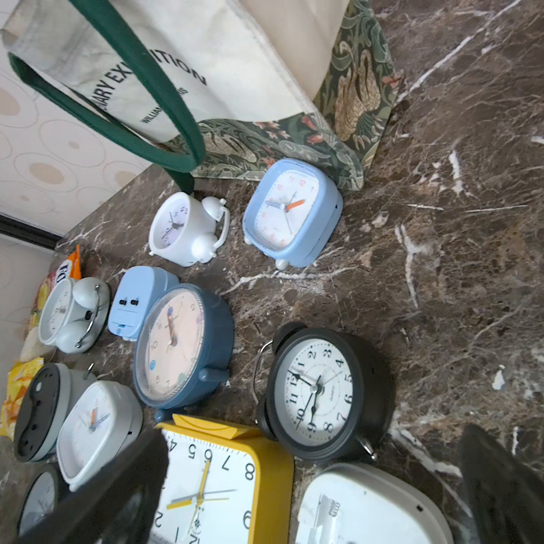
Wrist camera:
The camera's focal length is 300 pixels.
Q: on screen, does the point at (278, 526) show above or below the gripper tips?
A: below
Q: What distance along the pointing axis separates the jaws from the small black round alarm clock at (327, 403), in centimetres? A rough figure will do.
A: 8 cm
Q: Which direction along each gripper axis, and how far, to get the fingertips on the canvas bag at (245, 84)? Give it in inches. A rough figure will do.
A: 2 in to the left / 4 in up / 7 in forward
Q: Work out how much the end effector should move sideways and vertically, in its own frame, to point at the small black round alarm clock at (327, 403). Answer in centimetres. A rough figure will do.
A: 1 cm to the right / 8 cm down
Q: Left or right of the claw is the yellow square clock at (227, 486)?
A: left
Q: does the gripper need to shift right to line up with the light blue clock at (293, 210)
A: no
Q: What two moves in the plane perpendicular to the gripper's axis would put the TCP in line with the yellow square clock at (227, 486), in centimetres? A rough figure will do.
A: 7 cm to the left / 17 cm down
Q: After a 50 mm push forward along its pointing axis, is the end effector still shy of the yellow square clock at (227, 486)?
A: yes
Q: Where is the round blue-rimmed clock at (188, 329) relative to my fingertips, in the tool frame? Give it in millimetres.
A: 135 mm to the left / 113 mm down / 203 mm forward
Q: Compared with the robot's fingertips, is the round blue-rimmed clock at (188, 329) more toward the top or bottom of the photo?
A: top
